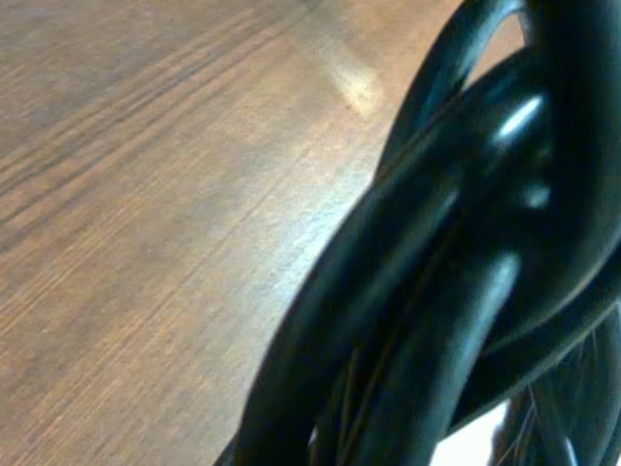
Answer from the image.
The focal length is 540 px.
Estimate how far from the lens the spot at (x=375, y=253) is. In cm, please. A rough figure will do. -> 6 cm.
How far is the spot at (x=592, y=220) from where the picture was taken? In cm, please. A rough figure will do. -> 6 cm.
Depth of the spot at (x=392, y=27) from the viewer? In cm, please. A rough figure will do. -> 47 cm.
Is the spot at (x=293, y=374) farther from the camera than the spot at (x=27, y=370), or is it the other way around? -> The spot at (x=27, y=370).
10 cm: is the spot at (x=377, y=316) farther than that from the camera? Return a boolean. -> False
what depth is the spot at (x=90, y=362) at
In cm, please. A rough figure will do. -> 26 cm.
Any idea how far the spot at (x=293, y=374) is from the spot at (x=592, y=220)? In cm, please. A rough figure will do. -> 4 cm.
